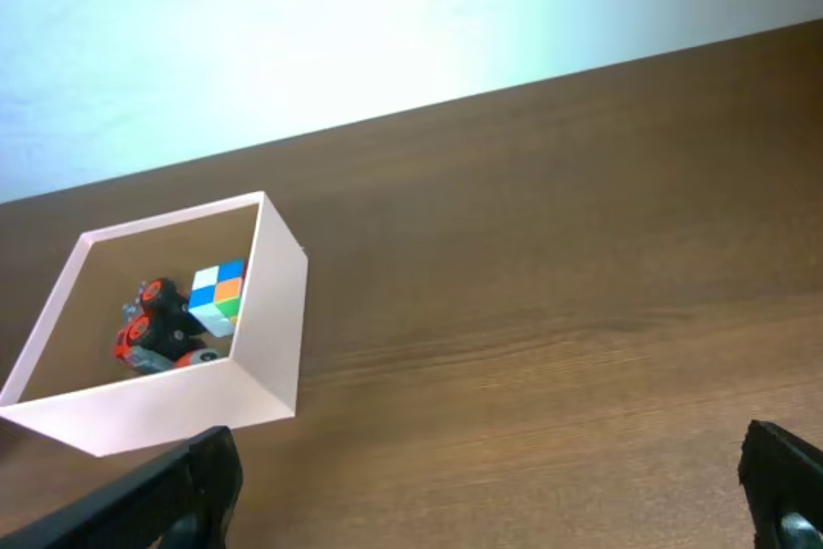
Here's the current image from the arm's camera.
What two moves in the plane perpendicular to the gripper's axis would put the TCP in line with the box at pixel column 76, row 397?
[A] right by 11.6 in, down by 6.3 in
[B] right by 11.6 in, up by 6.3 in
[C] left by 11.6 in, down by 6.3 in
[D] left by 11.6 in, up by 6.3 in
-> [C] left by 11.6 in, down by 6.3 in
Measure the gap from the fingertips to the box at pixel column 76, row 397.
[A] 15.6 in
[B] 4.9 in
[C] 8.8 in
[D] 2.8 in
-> [A] 15.6 in
